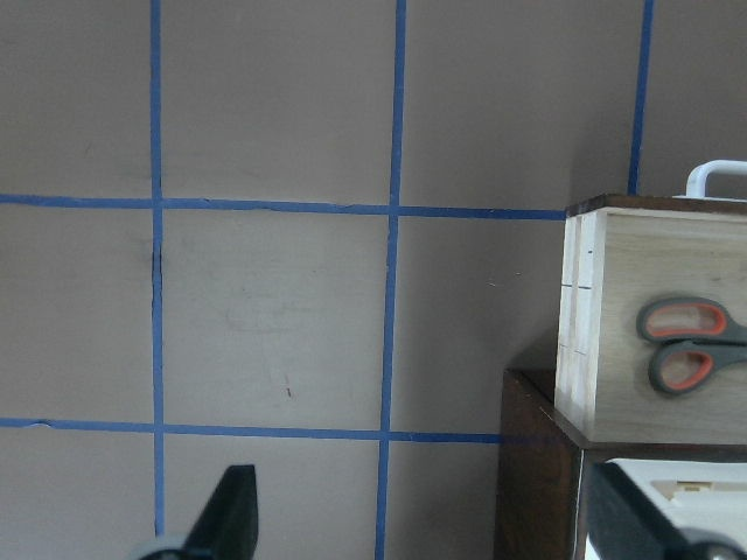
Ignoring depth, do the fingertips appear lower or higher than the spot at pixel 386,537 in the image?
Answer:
higher
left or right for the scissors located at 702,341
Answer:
right
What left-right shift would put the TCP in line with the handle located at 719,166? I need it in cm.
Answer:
right: 24.2 centimeters
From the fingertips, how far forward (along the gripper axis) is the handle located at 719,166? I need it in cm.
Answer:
approx. 25.2 centimeters
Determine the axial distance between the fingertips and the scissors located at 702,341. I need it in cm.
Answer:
approx. 27.2 centimeters
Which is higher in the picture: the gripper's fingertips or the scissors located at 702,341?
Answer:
the scissors located at 702,341
